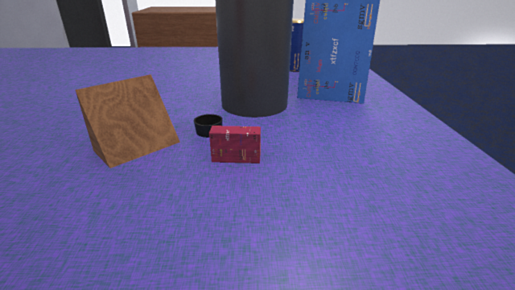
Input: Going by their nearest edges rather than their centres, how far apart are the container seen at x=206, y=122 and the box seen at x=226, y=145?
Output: 2 in
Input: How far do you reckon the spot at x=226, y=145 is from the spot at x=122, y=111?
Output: 7 in
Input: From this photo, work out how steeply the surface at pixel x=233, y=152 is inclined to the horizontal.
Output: 90 deg
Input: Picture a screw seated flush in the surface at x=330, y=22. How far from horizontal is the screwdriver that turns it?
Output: 11 deg
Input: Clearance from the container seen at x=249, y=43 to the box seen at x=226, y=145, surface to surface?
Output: 5 in
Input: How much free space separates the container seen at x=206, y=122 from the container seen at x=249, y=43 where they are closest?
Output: 2 in
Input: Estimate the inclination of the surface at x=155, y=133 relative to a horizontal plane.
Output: 56 deg
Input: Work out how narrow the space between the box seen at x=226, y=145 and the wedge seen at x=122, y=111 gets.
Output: 3 in
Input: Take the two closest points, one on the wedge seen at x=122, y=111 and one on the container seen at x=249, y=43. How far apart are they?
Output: 5 in
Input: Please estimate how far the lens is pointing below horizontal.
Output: 29 deg
